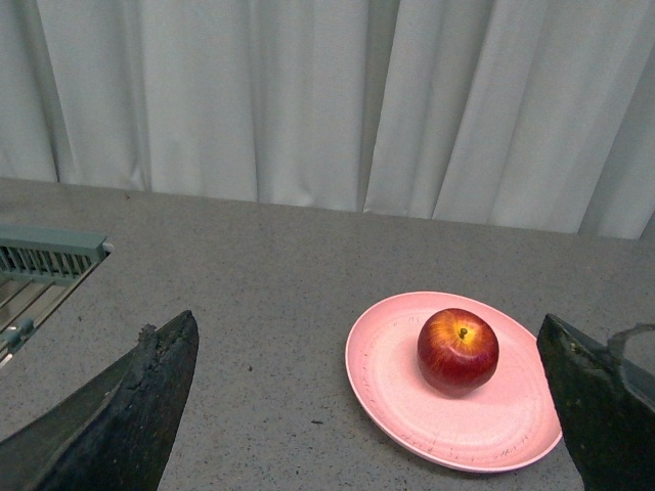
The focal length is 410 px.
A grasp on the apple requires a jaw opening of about 7.8 cm.
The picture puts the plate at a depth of 41.3 cm.
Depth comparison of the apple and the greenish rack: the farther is the greenish rack.
